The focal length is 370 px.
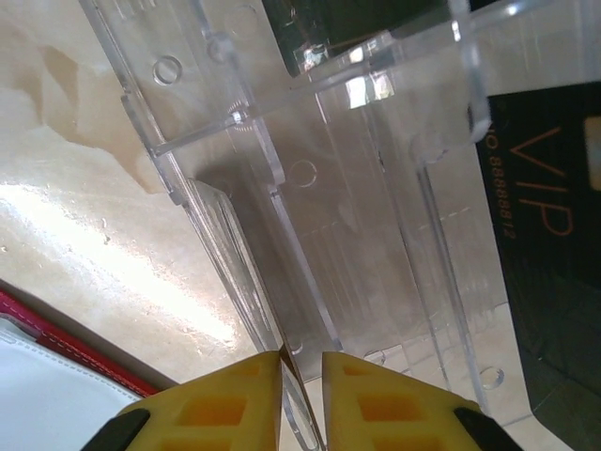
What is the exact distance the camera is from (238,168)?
4.43 inches

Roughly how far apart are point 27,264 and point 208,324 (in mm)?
60

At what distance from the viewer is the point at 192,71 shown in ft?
0.340

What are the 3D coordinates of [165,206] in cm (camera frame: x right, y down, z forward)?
(-4.2, -0.7, 11.5)

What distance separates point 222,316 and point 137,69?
82mm

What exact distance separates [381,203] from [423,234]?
0.019 metres

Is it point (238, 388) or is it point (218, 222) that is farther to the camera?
point (218, 222)

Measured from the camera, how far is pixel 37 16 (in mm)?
96

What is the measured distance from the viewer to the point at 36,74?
100mm

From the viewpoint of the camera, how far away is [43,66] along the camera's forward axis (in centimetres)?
10.0

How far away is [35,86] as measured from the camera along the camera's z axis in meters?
0.101

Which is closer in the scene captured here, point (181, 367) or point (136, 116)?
point (136, 116)

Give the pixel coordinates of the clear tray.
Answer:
(357,236)

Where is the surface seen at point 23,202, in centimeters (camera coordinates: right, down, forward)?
(-8.3, -0.8, 11.0)

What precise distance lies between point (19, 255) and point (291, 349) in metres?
0.094

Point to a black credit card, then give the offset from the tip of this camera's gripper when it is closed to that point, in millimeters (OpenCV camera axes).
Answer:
(554, 244), offset (45, -33, -28)

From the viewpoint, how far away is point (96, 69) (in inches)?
4.00

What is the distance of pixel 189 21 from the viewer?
100 mm
